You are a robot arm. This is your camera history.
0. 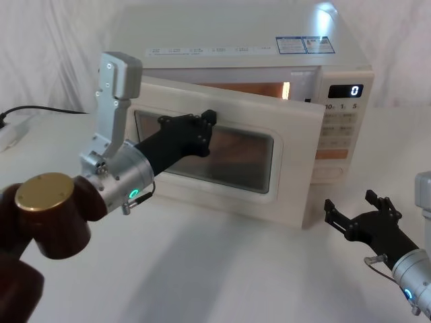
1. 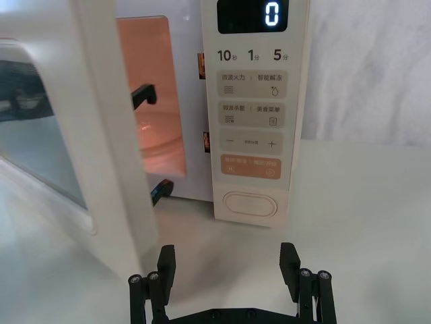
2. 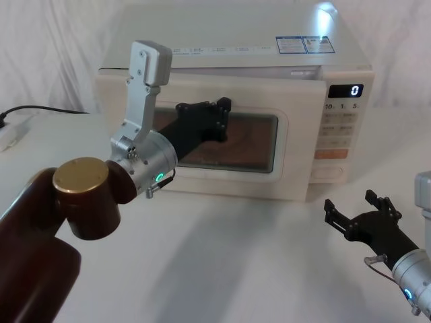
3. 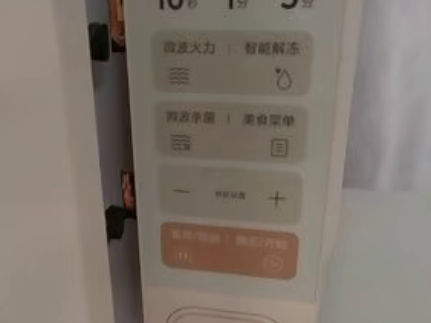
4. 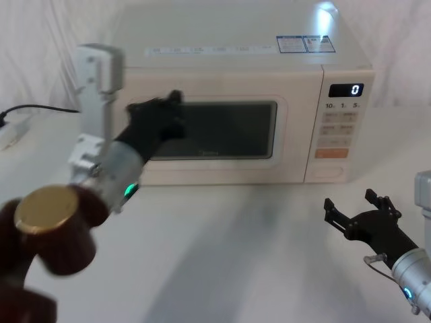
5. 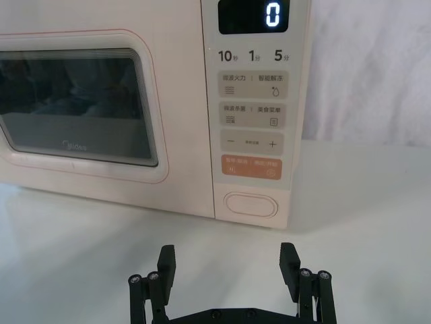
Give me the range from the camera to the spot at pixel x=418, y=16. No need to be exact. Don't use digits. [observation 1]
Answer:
four hundred thirty-eight millimetres
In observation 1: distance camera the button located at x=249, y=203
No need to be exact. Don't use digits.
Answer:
two hundred seventy-eight millimetres
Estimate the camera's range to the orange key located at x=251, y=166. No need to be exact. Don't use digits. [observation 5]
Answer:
two hundred fifty-six millimetres
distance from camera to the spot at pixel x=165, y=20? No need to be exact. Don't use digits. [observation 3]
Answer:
two hundred twenty-seven millimetres
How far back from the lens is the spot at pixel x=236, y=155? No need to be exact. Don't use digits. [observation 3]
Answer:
two hundred forty millimetres
